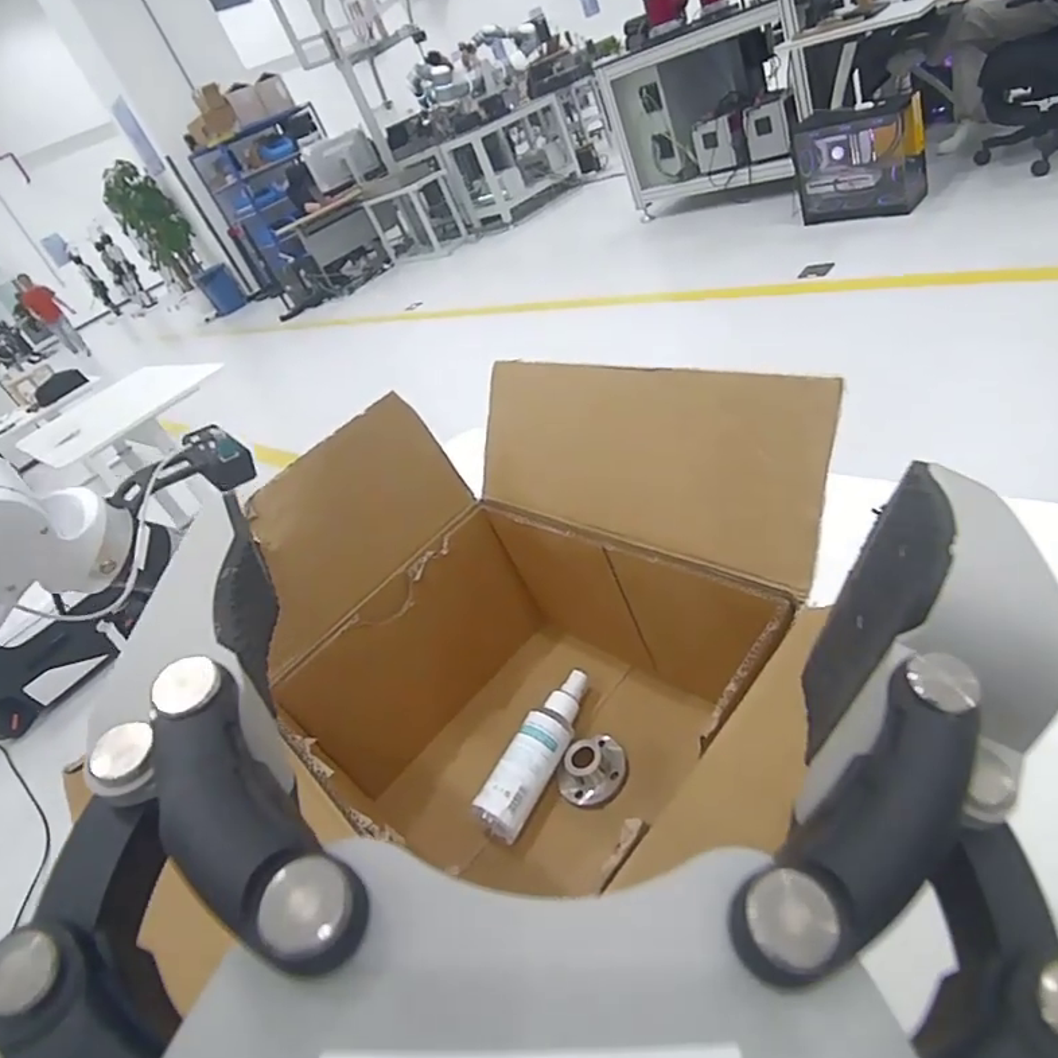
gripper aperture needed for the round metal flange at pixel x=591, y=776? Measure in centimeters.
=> 5.0
